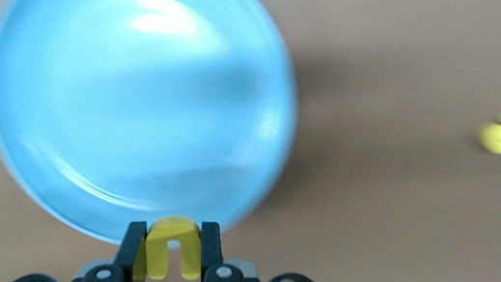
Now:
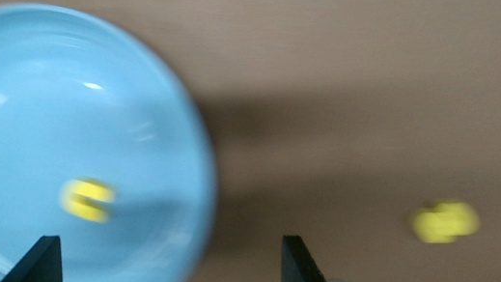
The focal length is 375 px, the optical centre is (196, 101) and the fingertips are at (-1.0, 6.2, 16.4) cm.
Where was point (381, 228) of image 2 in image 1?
[449, 143]
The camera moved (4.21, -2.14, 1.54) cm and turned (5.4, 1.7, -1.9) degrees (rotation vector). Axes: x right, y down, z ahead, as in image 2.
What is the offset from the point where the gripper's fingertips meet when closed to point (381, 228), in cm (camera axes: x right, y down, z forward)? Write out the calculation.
Same point in image 1: (449, 143)
Lens distortion: small
Corrected for the turn = (449, 143) rotated by (-5.4, -1.7, 1.9) degrees = (435, 186)
Shift in x = 435 - 381 = 54 px
Pixels from centre = 435 - 196 = 239 px
Depth = (focal length * move right - pixels from centre * move ahead) / shift = (375 * 4.21 - 239 * 1.54) / 54 = (1578.75 - 368.06) / 54 = 1210.69 / 54 = 22.4 cm
Right of the camera = (x - centre x) * depth / focal length = (381 - 196) * 22.4 / 375 = 11.1 cm
Down from the camera = (y - centre y) * depth / focal length = (228 - 101) * 22.4 / 375 = 7.6 cm
Offset = (right, down, depth) - fingertips = (11.1, 7.6, 22.4) - (-1.0, 6.2, 16.4) = (12.1, 1.4, 6.0) cm
Would the fingertips close on that exact spot? no
